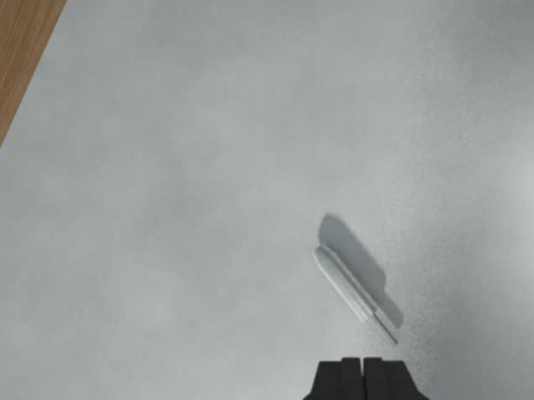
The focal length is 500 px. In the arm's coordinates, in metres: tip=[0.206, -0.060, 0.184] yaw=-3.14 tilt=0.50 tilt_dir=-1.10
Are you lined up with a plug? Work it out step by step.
Plug: pixel (350, 289)
Going straight down, the gripper lands at: (398, 316)
Error right in the image ≈ -0.021 m
Error up in the image ≈ 0.013 m
Image right, in the arm's axes = (cos(yaw), sin(yaw)) = (cos(-3.14), sin(-3.14)) = (-1.000, -0.002)
Image up, in the arm's axes = (-sin(yaw), cos(yaw)) = (0.002, -1.000)
Move = error right · image right + error up · image up = -0.021 · (-1.000, -0.002) + 0.013 · (0.002, -1.000) = (0.021, -0.013) m
New position = tip + move = (0.206, -0.060) + (0.021, -0.013) = (0.227, -0.073) m
Length of the move = √(0.021² + (-0.013)²) = 0.025 m
Lined up (within 0.02 m)? 0.025 ≥ 0.02, so no
